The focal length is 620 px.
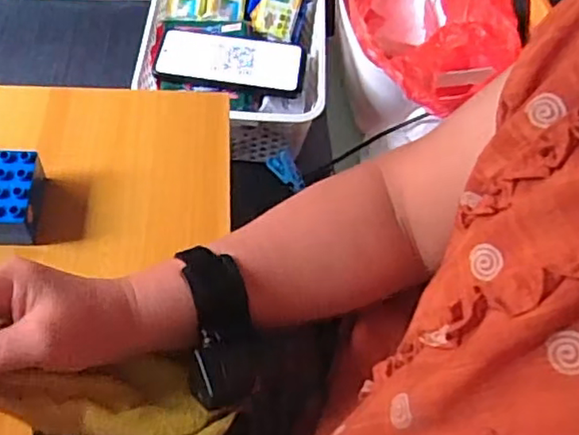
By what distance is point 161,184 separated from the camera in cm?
50.7

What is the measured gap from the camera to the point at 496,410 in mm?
290

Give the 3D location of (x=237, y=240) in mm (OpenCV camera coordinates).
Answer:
(-37, 15, 429)

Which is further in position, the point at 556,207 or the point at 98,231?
the point at 98,231

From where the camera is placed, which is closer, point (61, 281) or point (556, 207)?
point (556, 207)

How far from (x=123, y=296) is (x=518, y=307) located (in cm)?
22.2

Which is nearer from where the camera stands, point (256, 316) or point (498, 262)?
point (498, 262)

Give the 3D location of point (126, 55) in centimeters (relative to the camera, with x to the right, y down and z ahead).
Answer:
(-21.4, -21.3, 77.2)

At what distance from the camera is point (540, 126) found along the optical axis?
0.302m

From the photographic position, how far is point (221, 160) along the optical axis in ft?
1.740

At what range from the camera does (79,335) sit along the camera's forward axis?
1.142ft

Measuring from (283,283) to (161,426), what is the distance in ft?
0.395

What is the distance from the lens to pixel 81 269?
0.454 m

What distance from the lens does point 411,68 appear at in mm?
675

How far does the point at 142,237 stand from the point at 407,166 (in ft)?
0.666

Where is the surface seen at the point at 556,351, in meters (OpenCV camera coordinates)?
(0.104, 0.052, 0.275)

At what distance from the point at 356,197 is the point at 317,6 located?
0.392 meters

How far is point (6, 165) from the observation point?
1.443 ft

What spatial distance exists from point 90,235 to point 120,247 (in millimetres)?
27

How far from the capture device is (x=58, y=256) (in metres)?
0.456

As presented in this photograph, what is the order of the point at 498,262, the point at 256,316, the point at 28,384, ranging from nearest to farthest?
the point at 498,262 < the point at 28,384 < the point at 256,316

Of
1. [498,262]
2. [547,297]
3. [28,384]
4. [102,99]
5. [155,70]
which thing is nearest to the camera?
[547,297]

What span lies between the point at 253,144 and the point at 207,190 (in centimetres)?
20.2
